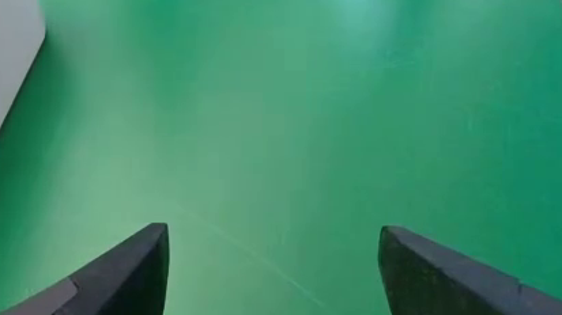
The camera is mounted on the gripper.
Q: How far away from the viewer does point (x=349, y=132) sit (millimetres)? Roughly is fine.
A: 219mm.
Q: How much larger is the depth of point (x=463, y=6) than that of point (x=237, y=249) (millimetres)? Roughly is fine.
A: 114mm.
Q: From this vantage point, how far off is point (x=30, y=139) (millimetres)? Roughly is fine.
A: 188mm.
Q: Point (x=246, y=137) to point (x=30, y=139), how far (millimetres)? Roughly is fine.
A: 100mm.
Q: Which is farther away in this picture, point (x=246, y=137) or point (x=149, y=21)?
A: Point (x=149, y=21).
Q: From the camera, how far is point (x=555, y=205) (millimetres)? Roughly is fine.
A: 213mm.
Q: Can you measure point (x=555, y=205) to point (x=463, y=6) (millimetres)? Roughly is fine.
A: 139mm.
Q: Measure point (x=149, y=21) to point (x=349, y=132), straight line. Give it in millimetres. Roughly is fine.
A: 127mm.
